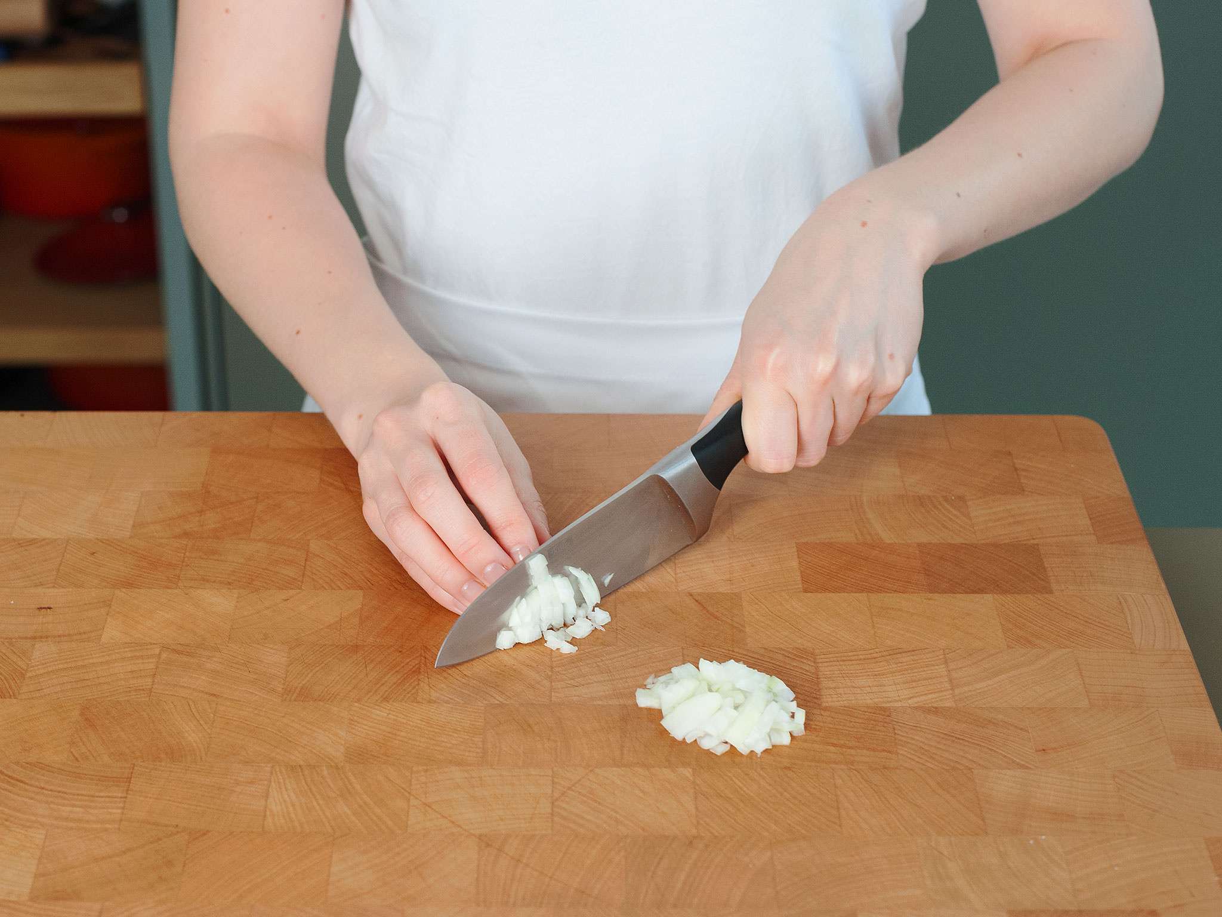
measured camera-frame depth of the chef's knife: 90 cm.
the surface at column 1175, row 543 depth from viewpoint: 106 cm.
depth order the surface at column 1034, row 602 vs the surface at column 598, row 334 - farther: The surface at column 598, row 334.
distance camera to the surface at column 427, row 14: 103 cm.
